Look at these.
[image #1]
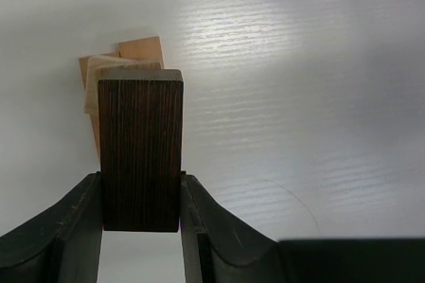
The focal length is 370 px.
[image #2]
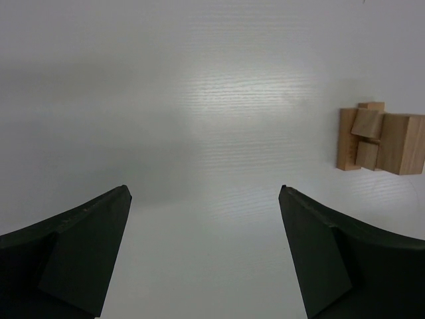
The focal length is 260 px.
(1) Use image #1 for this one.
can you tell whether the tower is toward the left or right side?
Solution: Left.
